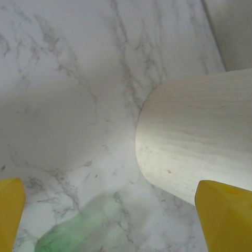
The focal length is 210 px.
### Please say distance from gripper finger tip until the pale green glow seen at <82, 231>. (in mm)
256

